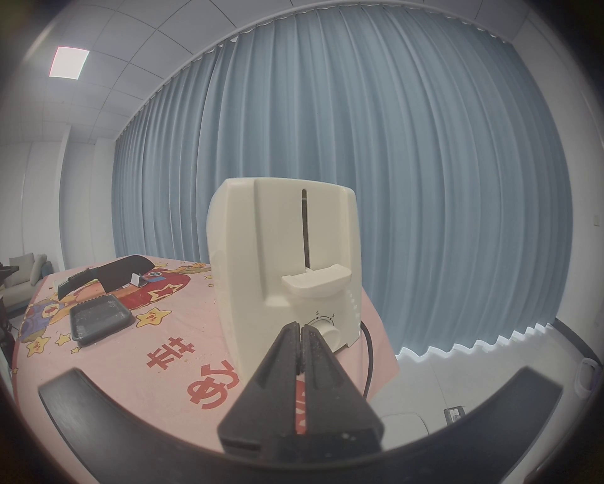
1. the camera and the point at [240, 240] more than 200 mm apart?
No
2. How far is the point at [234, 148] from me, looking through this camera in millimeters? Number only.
996
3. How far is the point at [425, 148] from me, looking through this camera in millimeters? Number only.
662
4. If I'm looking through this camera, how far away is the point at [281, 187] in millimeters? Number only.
105
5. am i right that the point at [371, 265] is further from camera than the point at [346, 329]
Yes
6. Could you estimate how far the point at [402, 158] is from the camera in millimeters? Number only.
714
